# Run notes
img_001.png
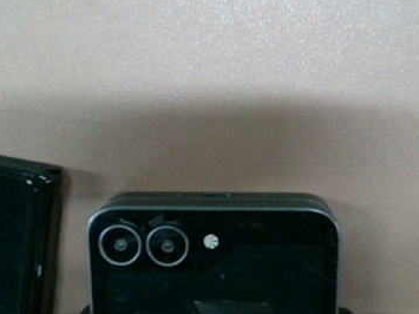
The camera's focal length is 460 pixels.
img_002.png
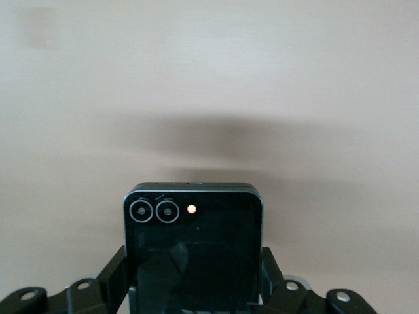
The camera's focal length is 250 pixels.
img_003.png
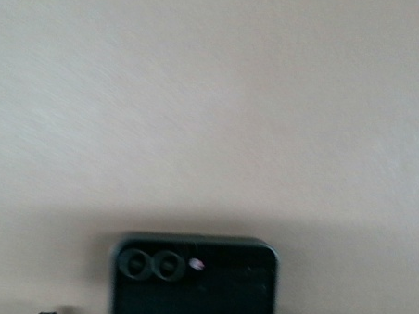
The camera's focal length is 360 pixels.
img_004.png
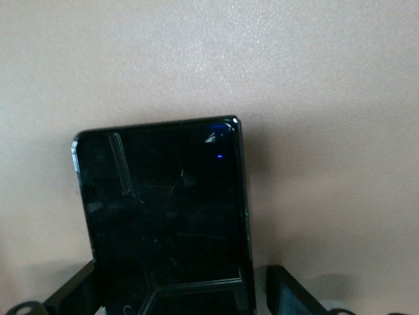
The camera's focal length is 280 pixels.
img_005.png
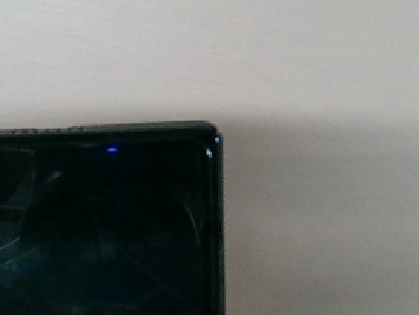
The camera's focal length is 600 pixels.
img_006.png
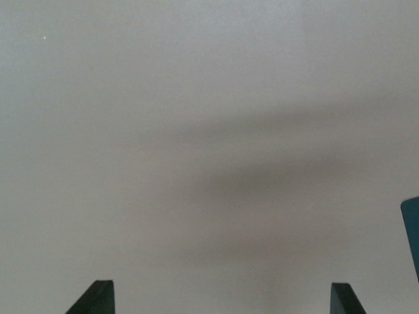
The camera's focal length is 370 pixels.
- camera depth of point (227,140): 558 mm
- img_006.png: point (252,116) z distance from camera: 540 mm
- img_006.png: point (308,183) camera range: 558 mm
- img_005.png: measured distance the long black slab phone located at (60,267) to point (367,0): 138 mm
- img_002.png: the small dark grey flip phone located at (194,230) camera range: 127 mm
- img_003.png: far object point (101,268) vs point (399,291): Point (399,291)
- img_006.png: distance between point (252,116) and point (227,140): 53 mm
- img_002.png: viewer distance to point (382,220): 221 mm
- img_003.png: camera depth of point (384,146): 182 mm
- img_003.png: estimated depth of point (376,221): 180 mm
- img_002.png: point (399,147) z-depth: 204 mm
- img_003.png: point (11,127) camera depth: 153 mm
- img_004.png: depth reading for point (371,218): 126 mm
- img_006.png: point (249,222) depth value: 594 mm
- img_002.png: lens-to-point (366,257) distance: 231 mm
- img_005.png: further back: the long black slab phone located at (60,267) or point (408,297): Point (408,297)
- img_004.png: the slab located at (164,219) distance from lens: 114 mm
